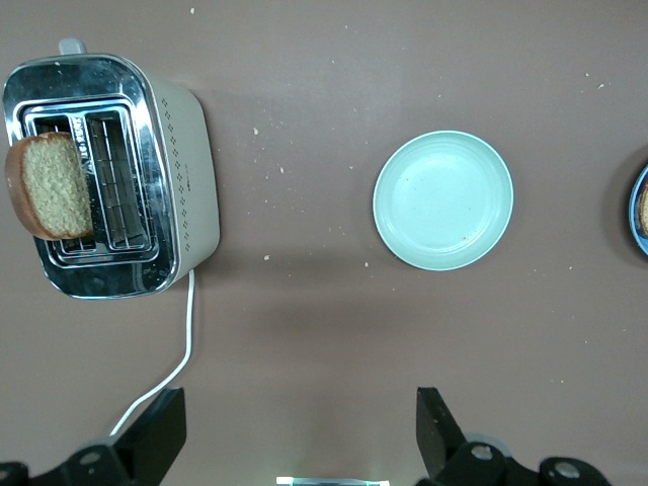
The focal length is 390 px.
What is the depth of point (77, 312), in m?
0.618
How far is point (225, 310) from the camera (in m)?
0.613
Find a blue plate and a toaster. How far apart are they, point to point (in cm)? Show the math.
Blue plate: at (443, 187), depth ≈ 56.4 cm
Toaster: at (136, 126), depth ≈ 38.2 cm
Difference in the image plane ≈ 35.7 cm
Depth difference = 56.4 − 38.2 = 18.2 cm
Distance = √(difference in the image plane² + depth difference²) = √(35.7² + 18.2²) = 40.1 cm
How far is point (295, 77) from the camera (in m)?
0.540
